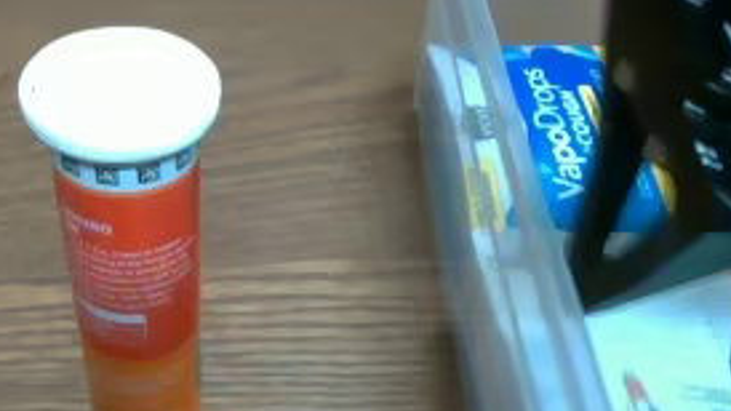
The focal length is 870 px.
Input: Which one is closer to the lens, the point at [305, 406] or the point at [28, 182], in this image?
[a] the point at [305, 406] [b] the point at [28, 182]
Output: a
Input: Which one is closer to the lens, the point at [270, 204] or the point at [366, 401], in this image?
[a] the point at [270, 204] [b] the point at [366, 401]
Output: b
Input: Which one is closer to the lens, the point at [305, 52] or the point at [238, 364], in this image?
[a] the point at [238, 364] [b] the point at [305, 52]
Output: a
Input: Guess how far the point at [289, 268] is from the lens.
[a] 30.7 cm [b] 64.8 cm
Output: a
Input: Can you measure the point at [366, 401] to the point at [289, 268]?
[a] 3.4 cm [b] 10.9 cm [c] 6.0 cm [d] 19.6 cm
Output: c
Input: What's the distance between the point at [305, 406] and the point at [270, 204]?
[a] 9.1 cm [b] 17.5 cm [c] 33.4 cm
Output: a
